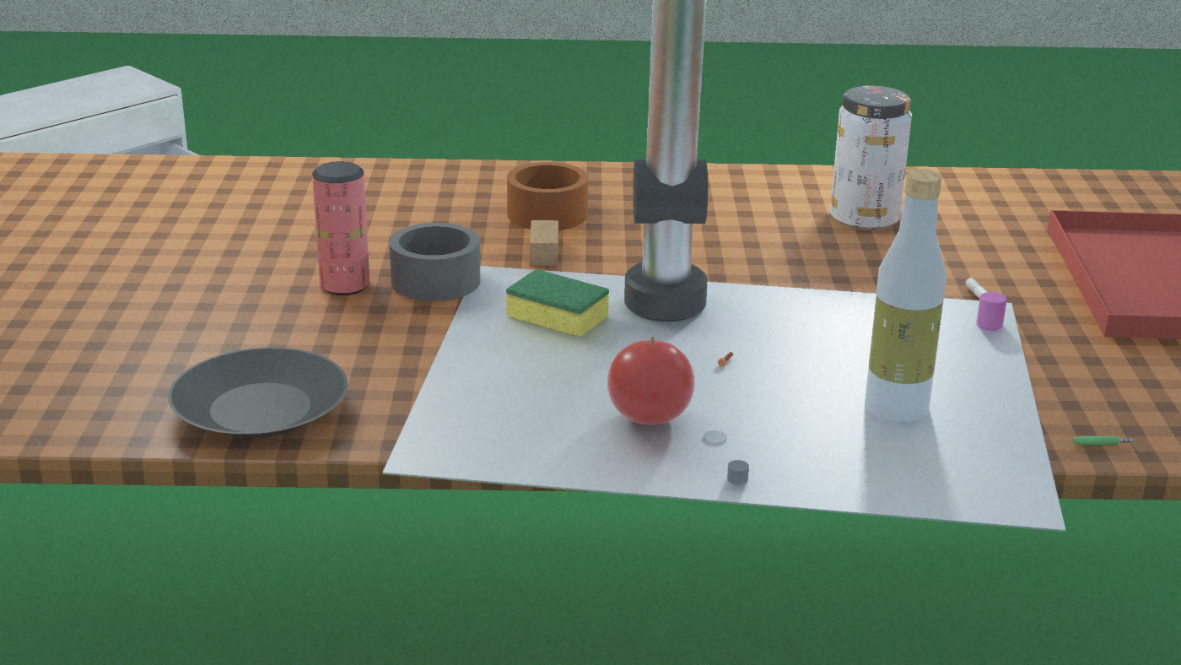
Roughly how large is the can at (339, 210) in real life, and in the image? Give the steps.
Actual size ≈ 14.1 cm
Opposite edges: (337, 161), (345, 295)
Apparent size = √((345 - 337)² + (295 - 161)²) = 134 px
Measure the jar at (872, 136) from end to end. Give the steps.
Actual size ≈ 16.5 cm
Opposite edges: (862, 229), (878, 86)
Apparent size = √((878 - 862)² + (229 - 86)²) = 144 px
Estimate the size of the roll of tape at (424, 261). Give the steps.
Actual size ≈ 9.4 cm
Opposite edges: (389, 263), (479, 260)
Apparent size = √((479 - 389)² + (263 - 260)²) = 90 px
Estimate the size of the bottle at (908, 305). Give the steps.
Actual size ≈ 23.6 cm
Opposite edges: (894, 420), (925, 169)
Apparent size = √((925 - 894)² + (420 - 169)²) = 253 px
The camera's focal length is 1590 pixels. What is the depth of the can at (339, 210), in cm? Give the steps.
Depth = focal length × actual size / apparent size = 1590 × 14.1 / 134 = 167.3 cm
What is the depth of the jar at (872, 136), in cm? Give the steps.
Depth = focal length × actual size / apparent size = 1590 × 16.5 / 144 = 182.2 cm
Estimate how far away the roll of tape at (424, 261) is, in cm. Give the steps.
Depth = focal length × actual size / apparent size = 1590 × 9.4 / 90 = 166.1 cm
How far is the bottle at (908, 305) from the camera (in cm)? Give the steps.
Depth = focal length × actual size / apparent size = 1590 × 23.6 / 253 = 148.3 cm
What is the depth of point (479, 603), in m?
2.278
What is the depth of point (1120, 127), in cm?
410.8
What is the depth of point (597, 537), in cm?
242.9
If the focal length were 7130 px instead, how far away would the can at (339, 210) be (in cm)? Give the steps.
Depth = focal length × actual size / apparent size = 7130 × 14.1 / 134 = 750.2 cm
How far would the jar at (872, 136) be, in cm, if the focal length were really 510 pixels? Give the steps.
Depth = focal length × actual size / apparent size = 510 × 16.5 / 144 = 58.4 cm
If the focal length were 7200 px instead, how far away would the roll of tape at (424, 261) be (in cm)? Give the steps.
Depth = focal length × actual size / apparent size = 7200 × 9.4 / 90 = 752.0 cm
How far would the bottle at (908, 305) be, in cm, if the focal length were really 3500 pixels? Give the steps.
Depth = focal length × actual size / apparent size = 3500 × 23.6 / 253 = 326.5 cm
